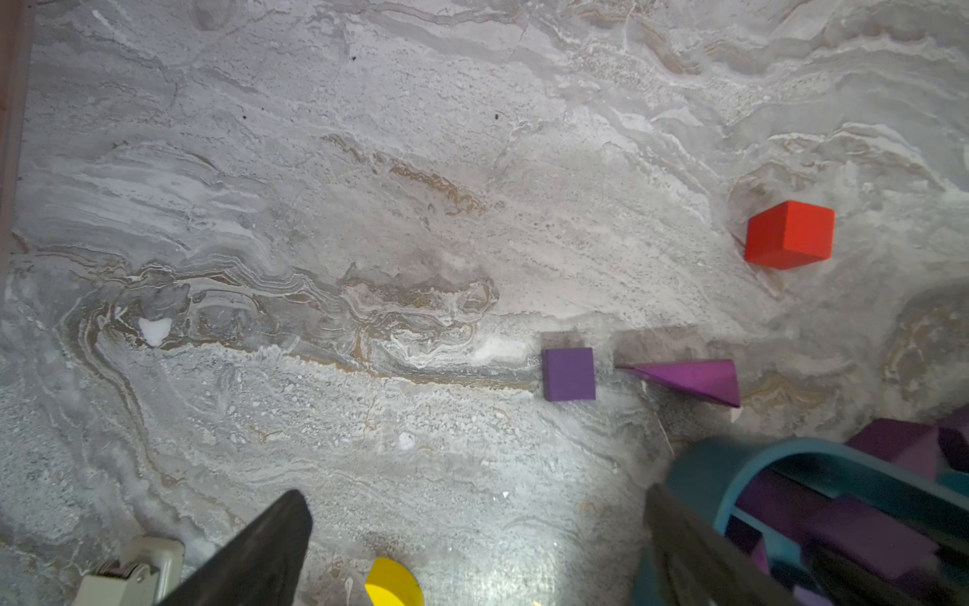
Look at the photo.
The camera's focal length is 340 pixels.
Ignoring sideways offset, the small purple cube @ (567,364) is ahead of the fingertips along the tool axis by eleven centimetres.
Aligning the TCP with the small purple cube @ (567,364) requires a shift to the right.
